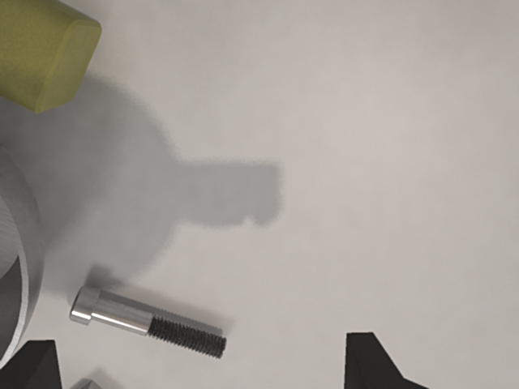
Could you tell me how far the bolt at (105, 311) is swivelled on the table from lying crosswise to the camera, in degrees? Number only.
22
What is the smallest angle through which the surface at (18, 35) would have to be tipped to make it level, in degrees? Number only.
0
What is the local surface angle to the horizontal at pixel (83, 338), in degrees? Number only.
0
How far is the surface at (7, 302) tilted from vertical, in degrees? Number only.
31
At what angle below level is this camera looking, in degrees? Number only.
73
